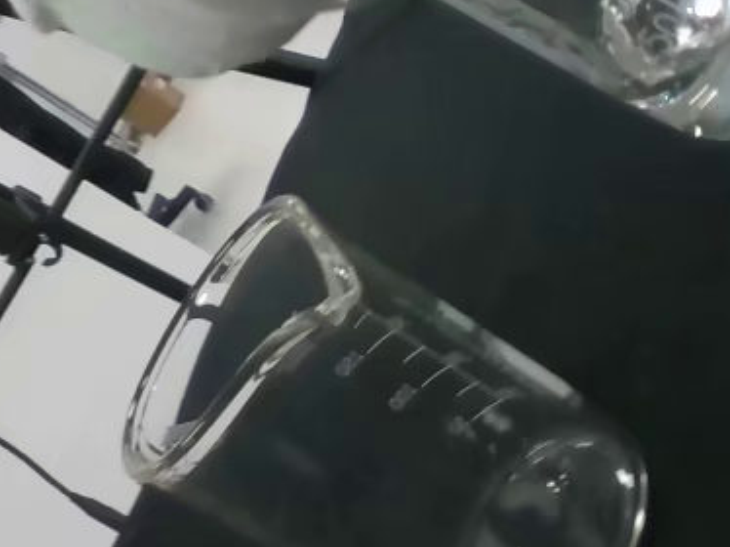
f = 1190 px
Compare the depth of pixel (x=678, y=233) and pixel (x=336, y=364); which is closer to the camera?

Pixel (x=336, y=364)

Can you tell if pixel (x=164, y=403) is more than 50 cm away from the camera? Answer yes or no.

No

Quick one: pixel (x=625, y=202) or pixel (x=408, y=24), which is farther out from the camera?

Pixel (x=408, y=24)

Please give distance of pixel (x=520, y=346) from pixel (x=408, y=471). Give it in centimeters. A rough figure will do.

11 cm

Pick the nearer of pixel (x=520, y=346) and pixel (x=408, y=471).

Pixel (x=408, y=471)

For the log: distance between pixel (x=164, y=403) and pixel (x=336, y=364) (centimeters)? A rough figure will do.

5 cm

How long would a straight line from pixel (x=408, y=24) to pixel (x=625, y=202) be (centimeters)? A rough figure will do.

29 cm

